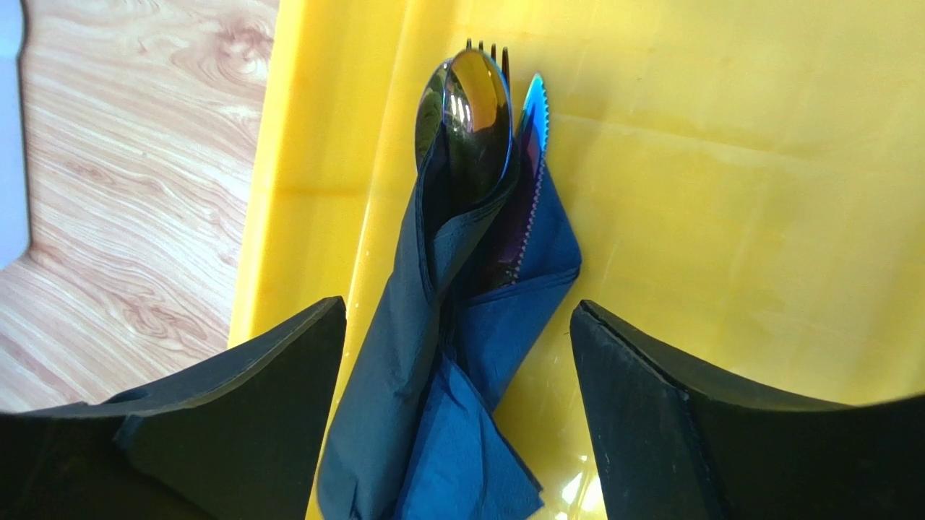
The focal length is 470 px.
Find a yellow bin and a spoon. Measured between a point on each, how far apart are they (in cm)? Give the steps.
Yellow bin: pixel (737, 127), depth ≈ 16.6 cm
Spoon: pixel (477, 94), depth ≈ 16.6 cm
Difference across the image ≈ 9.5 cm
Depth difference = 16.6 − 16.6 = 0.0 cm
Total distance = √(difference across the image² + depth difference²) = √(9.5² + 0.0²) = 9.5 cm
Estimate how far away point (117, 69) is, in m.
0.31
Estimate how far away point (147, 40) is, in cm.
29.2
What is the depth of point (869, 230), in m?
0.15
